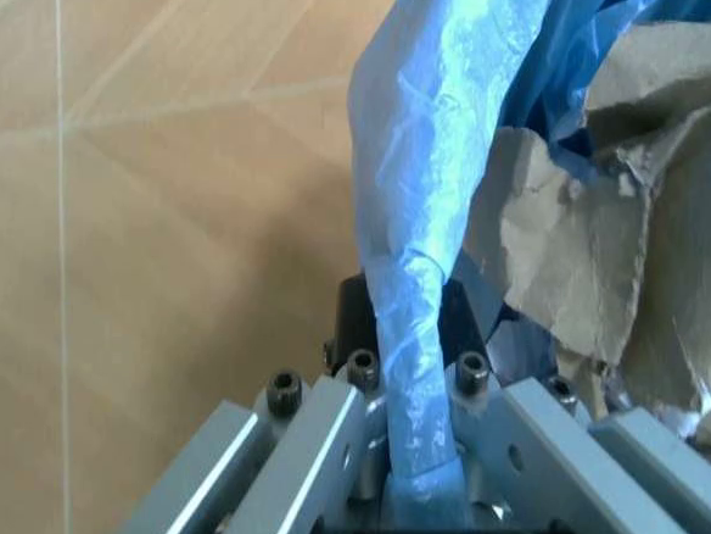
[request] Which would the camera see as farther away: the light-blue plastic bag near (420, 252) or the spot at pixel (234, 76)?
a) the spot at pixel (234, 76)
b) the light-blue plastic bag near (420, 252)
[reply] a) the spot at pixel (234, 76)
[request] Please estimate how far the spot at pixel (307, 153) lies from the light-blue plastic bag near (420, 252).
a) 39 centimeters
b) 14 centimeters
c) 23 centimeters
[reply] a) 39 centimeters
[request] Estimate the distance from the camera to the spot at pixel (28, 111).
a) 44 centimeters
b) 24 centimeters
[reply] a) 44 centimeters
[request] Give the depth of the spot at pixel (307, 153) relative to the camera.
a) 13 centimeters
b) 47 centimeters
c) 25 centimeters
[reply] b) 47 centimeters
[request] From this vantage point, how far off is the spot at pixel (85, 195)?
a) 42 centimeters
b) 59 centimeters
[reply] a) 42 centimeters
